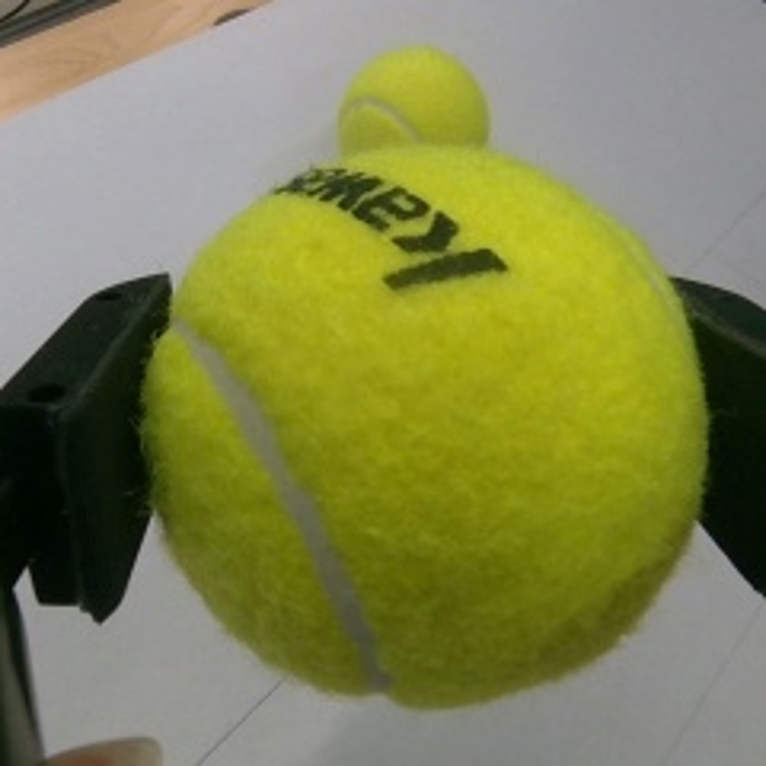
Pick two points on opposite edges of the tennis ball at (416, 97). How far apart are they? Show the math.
Actual span ≈ 5.8 cm
Edges: (343, 103), (483, 93)
Span in pixels = √((483 - 343)² + (103 - 93)²) = 140 px
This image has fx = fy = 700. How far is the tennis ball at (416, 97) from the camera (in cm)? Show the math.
Distance from the camera = focal length × actual span / span in pixels = 700 × 5.8 / 140 = 29.0 cm
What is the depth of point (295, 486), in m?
0.071
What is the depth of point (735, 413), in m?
0.091
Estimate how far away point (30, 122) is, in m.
0.353
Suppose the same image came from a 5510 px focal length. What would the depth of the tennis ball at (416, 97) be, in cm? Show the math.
Distance from the camera = focal length × actual span / span in pixels = 5510 × 5.8 / 140 = 228.3 cm
